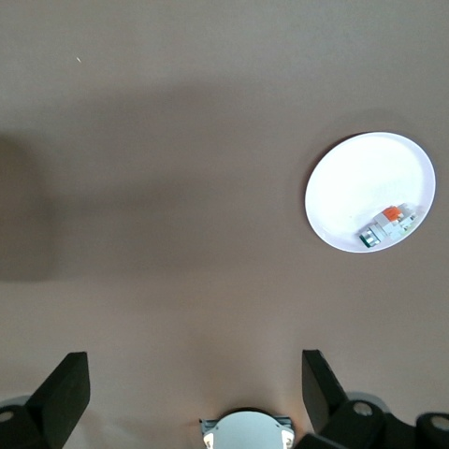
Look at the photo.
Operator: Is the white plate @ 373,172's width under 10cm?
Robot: No.
